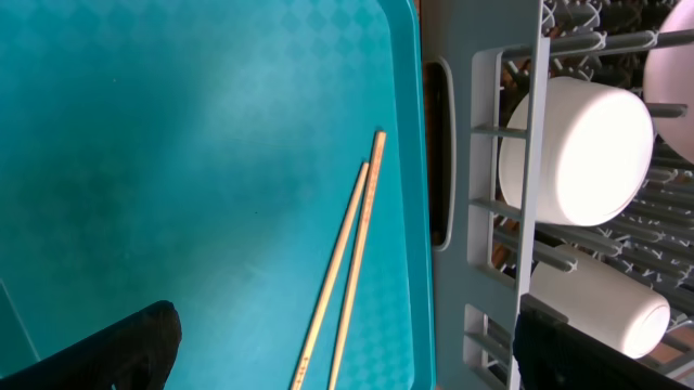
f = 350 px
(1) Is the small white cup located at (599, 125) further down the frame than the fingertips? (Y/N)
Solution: N
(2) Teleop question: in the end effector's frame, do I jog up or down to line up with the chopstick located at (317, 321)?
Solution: down
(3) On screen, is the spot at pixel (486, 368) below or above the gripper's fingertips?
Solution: below
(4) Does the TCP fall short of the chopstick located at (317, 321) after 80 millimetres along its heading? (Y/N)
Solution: Y
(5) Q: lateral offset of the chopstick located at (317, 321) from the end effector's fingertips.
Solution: left by 26 millimetres
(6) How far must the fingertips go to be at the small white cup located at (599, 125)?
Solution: ~228 millimetres
